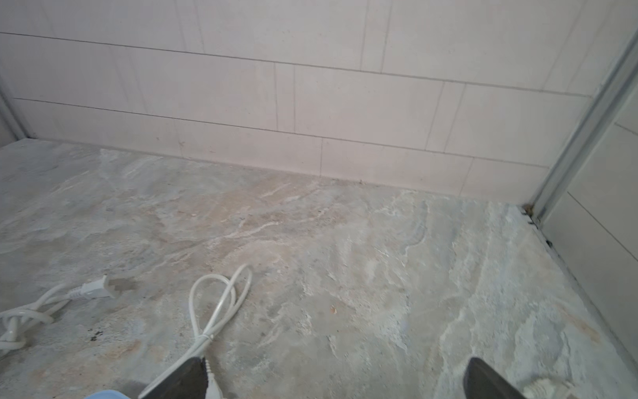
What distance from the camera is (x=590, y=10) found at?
1.306 feet

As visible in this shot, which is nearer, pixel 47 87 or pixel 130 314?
pixel 130 314

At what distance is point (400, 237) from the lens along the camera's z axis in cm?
43.4

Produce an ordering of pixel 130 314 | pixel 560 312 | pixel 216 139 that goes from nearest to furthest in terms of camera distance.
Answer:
pixel 130 314, pixel 560 312, pixel 216 139

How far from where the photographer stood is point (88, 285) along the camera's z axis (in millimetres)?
311

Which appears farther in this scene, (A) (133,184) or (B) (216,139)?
(B) (216,139)

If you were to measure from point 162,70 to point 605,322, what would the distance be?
87.5cm

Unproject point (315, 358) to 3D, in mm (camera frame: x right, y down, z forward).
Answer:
(-3, 160, 274)

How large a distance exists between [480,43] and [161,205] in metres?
0.592

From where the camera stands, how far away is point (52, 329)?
291mm

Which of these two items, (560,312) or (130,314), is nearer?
(130,314)

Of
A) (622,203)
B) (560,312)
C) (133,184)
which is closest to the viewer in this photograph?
(560,312)

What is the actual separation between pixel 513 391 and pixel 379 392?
8.78 inches

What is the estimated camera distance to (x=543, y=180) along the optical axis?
0.523 metres

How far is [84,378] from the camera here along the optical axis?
0.252 meters

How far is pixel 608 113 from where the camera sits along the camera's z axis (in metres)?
0.428

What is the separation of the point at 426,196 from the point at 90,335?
0.550 m

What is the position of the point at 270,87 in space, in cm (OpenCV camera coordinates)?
(-9.5, -20.2, 54.3)

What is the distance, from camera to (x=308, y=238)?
0.424 meters

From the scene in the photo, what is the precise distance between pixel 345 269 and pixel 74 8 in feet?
2.188

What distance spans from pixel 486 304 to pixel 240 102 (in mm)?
549

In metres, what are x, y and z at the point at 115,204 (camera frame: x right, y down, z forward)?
(-0.353, 0.009, 0.474)

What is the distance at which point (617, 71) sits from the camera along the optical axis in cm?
41.4
